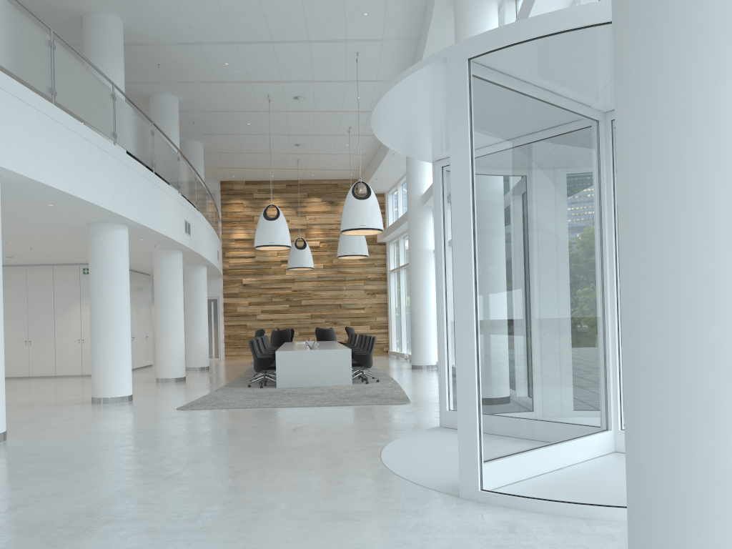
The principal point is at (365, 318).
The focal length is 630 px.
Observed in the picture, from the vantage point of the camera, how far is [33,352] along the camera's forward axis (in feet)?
56.5

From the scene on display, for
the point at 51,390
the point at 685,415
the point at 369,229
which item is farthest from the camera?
the point at 51,390

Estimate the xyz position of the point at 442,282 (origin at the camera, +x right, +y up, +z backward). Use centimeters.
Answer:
(89, 42, -738)

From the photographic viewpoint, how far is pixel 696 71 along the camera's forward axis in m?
2.07

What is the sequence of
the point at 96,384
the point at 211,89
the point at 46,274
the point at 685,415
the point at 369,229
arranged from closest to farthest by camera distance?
1. the point at 685,415
2. the point at 96,384
3. the point at 369,229
4. the point at 211,89
5. the point at 46,274

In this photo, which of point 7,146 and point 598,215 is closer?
point 598,215

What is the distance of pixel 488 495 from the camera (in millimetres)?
4295

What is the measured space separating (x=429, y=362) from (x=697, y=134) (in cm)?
1464

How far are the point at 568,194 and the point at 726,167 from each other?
199cm

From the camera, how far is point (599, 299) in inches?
154

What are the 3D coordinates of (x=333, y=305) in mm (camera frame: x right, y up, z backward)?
(-1226, 484, -23902)

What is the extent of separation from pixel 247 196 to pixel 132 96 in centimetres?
901

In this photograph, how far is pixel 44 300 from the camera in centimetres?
1723

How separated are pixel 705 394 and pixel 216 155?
64.8ft

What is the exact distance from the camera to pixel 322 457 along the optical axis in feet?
19.6

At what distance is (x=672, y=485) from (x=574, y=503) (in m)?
1.96

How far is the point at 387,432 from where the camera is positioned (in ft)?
23.7

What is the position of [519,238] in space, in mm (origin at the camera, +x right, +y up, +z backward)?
(1006, 525, -4157)

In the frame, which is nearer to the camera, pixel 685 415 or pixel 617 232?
pixel 685 415

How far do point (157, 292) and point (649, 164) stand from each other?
13.8m

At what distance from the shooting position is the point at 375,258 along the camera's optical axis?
23984 mm

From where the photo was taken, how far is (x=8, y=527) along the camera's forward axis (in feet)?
13.3

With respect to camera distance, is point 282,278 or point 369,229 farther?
point 282,278
